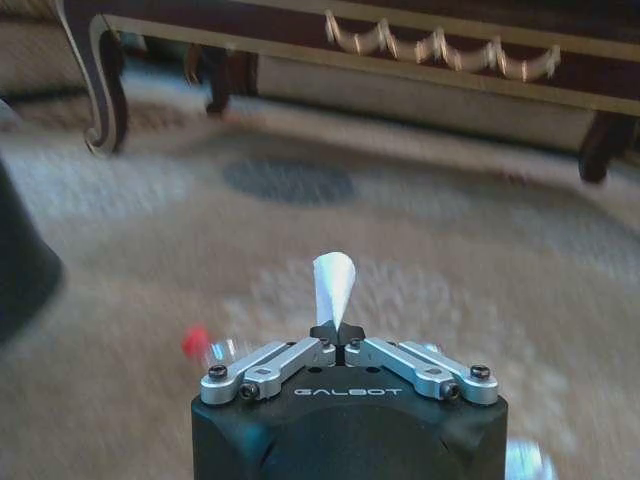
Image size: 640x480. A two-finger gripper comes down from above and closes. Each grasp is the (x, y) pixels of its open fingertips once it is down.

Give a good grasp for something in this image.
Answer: [[182, 342], [208, 375]]

